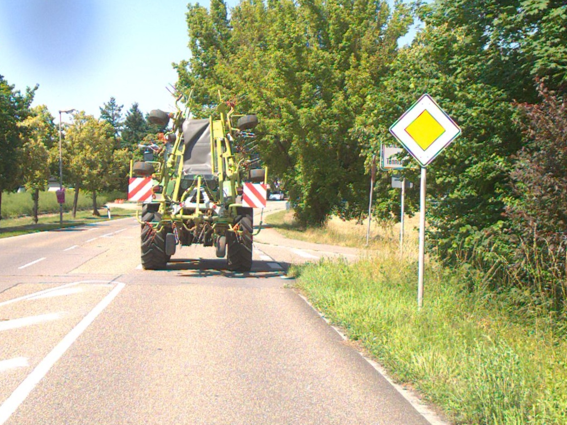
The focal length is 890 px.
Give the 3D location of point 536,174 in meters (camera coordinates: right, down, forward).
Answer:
(2.60, -0.37, 9.38)

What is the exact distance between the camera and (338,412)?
21.3ft

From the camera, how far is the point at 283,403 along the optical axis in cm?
669

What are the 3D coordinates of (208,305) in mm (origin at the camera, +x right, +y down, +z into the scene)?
(-1061, 1239, 12500)

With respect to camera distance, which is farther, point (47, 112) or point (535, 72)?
point (47, 112)

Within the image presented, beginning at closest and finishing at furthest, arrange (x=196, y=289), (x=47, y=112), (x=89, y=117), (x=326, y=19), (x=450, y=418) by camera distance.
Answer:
(x=450, y=418)
(x=196, y=289)
(x=326, y=19)
(x=47, y=112)
(x=89, y=117)

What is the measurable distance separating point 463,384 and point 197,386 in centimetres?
209

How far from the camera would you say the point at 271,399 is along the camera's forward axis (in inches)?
270

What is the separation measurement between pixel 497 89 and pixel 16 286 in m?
8.22

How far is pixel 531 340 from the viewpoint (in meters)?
8.29

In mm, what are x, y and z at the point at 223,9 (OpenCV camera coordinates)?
(-3196, -10361, 47450)

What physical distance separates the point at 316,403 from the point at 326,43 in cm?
3907

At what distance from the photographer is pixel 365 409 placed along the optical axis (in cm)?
656

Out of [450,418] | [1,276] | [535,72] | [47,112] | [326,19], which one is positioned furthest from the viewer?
[47,112]

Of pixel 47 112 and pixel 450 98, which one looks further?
pixel 47 112

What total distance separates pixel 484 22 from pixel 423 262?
540cm

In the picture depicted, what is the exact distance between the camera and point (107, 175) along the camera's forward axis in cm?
7478

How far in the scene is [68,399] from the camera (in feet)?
21.9

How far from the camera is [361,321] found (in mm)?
9952

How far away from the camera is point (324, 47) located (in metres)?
46.8

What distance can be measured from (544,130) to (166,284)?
7.79 meters

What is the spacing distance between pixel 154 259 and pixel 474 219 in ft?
24.2
